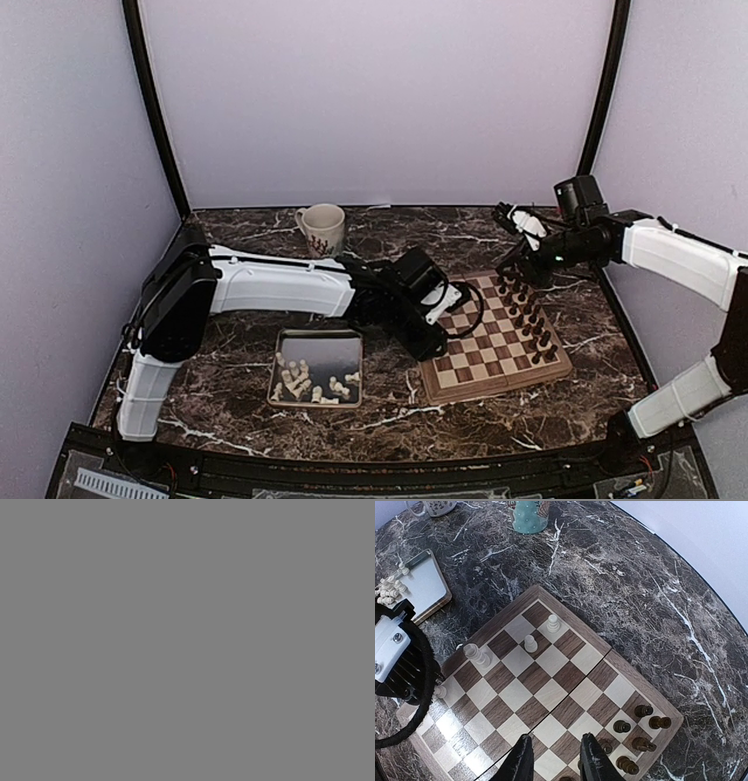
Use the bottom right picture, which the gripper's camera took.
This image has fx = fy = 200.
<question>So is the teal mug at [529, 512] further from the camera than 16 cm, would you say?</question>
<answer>Yes.</answer>
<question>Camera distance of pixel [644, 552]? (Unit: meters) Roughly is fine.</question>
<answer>About 0.35 m.</answer>
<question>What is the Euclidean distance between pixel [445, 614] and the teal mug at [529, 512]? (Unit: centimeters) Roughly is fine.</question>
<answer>About 23 cm.</answer>
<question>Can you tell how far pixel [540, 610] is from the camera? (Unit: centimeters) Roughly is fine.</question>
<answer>About 27 cm.</answer>
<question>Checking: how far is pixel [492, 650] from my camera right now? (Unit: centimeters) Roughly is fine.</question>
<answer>About 25 cm.</answer>
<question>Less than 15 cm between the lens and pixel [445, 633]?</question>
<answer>No.</answer>
